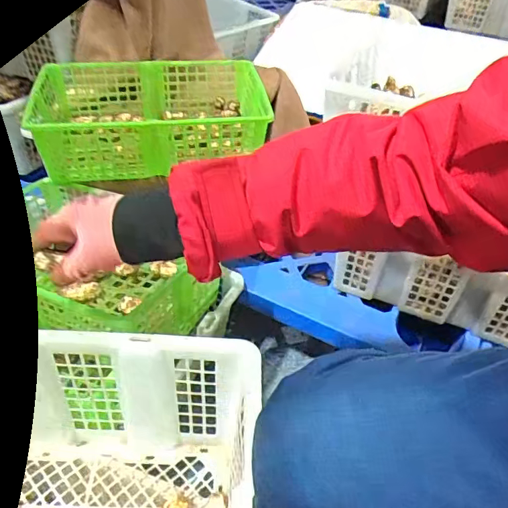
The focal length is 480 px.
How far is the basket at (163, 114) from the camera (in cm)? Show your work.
Edges: (21, 124), (274, 119)
True size ≈ 40.0 cm
Size in pixels = √((274 - 21)² + (124 - 119)²) = 253 px
Depth = focal length × true size / size in pixels = 480 × 40.0 / 253 = 75.9 cm
